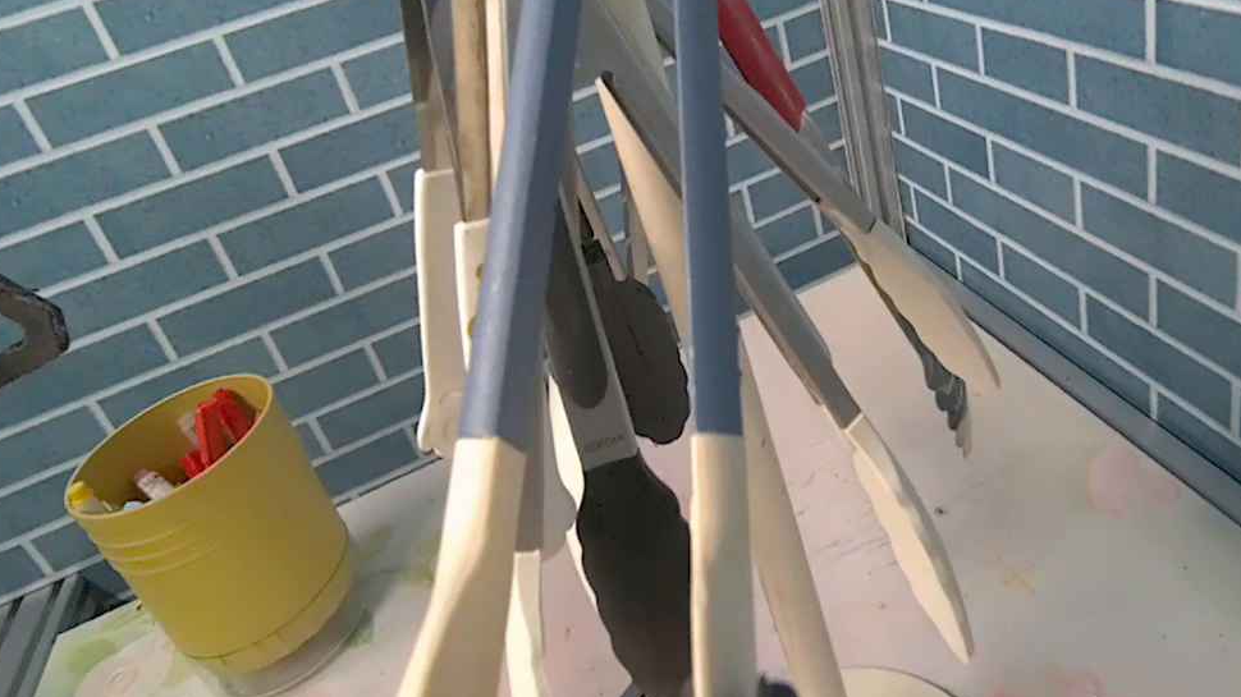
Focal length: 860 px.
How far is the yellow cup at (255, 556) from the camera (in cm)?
53.2
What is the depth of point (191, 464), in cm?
56.0
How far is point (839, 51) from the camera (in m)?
0.766
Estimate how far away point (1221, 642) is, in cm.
43.0
